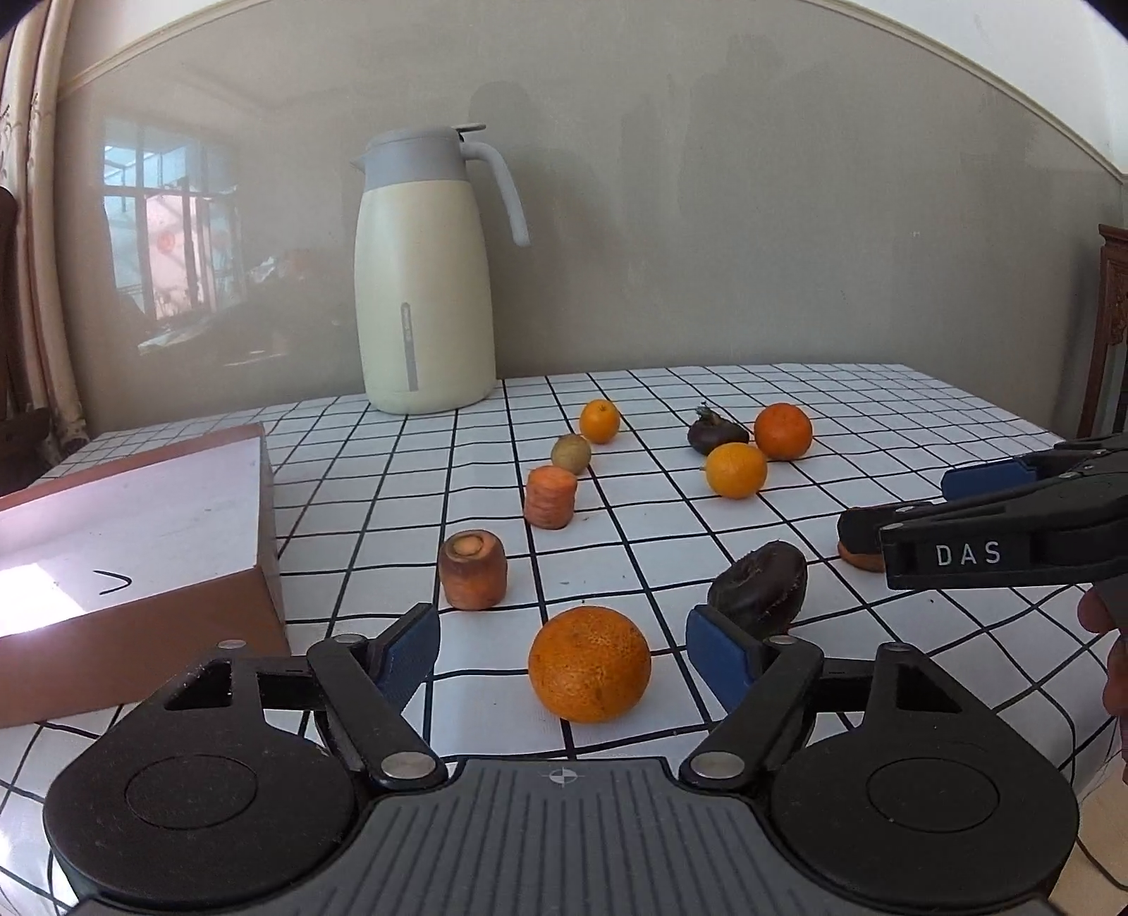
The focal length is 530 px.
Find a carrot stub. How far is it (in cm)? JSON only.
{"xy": [473, 569], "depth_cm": 21.3}
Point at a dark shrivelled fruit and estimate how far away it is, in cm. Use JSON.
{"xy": [760, 594], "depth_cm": 17.7}
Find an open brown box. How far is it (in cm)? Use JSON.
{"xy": [135, 536], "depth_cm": 26.9}
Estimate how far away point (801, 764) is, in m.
0.058
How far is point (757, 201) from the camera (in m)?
0.560
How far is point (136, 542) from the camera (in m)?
0.264
